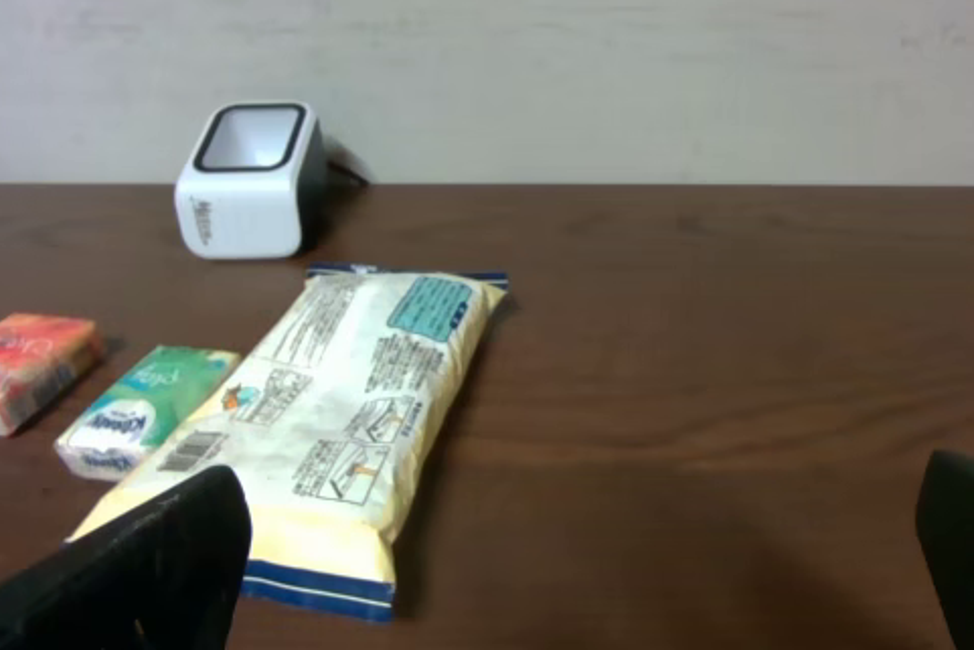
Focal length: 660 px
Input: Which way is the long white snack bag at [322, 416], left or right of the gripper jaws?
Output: left
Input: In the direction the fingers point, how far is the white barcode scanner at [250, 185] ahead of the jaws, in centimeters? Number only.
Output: 37.8
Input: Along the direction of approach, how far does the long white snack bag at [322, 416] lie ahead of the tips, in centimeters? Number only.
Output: 17.0
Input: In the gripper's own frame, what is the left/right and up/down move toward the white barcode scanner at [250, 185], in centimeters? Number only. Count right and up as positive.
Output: [-23.1, -5.9]
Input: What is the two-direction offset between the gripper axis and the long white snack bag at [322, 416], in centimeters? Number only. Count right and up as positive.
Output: [-11.3, -10.5]
